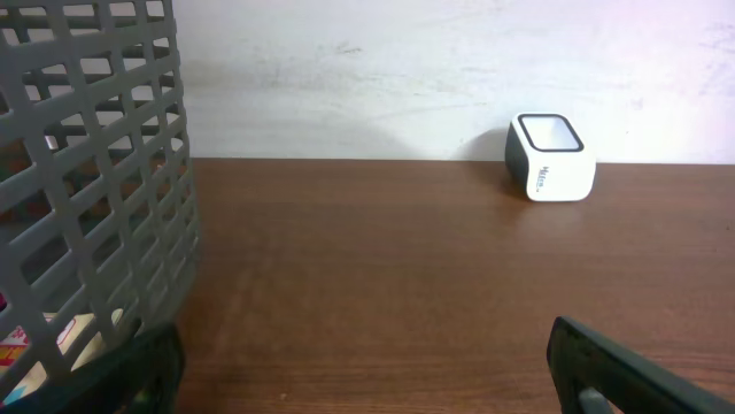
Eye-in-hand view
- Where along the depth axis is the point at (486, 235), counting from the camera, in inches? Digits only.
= 17.5
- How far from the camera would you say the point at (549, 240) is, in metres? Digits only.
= 0.436
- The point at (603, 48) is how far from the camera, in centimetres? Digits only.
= 54.1
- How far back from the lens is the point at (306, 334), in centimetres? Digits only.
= 31.5
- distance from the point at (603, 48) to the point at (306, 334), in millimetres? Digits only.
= 569
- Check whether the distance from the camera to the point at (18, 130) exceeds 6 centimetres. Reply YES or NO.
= YES
